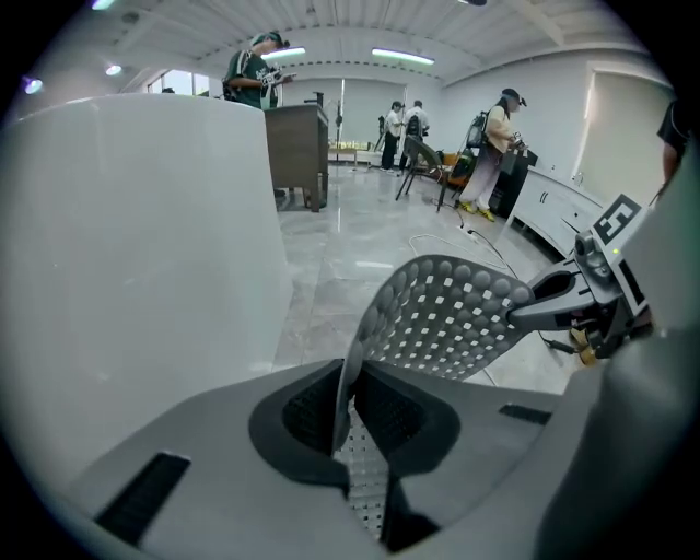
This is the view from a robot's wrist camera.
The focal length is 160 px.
Estimate how far from the lens the surface at x=426, y=298 is. No need to be exact.
approx. 0.17 m
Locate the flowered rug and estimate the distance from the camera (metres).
I don't see a flowered rug.
Give a pixel on a tall brown wooden cabinet, and its distance along the optical axis in metres.
x=299, y=149, 0.90 m
